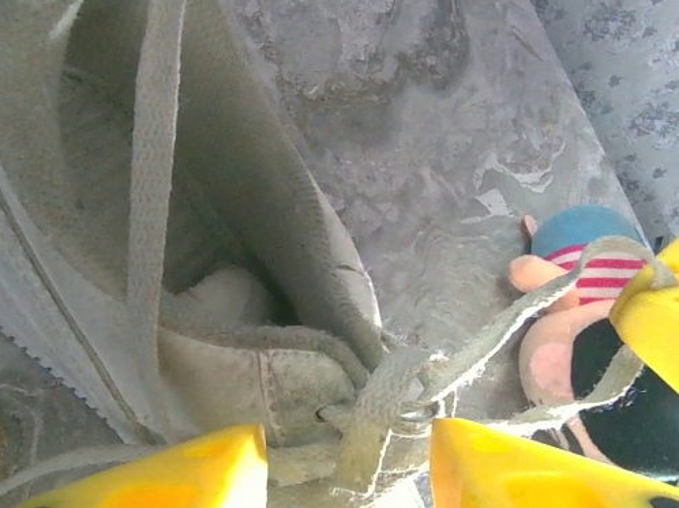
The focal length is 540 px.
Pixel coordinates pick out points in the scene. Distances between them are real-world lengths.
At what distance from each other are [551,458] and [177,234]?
0.133m

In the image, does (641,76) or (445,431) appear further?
(641,76)

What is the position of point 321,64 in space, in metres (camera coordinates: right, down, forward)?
(-0.010, -0.102, 0.286)

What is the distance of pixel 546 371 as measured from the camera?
0.925 ft

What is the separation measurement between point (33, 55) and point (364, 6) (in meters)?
0.269

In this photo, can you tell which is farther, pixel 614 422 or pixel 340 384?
pixel 614 422

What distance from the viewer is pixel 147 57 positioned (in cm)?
9.0

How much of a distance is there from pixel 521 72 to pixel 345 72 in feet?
0.718

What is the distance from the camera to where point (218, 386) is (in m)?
0.105

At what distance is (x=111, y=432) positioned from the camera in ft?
0.578

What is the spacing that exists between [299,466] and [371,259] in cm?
17.6

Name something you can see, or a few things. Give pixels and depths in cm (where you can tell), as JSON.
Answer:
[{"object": "crossed laces", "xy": [378, 405]}, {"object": "shoe", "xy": [532, 303], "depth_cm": 12.8}]

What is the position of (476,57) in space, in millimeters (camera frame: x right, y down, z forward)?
(103, -148, 401)

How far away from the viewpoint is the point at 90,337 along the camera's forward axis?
4.30 inches

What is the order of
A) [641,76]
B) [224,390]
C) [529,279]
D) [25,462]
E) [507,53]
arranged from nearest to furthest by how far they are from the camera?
[224,390], [25,462], [529,279], [507,53], [641,76]

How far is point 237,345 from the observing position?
4.13 inches

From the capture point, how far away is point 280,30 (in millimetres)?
271

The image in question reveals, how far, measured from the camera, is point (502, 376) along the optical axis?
32.9cm
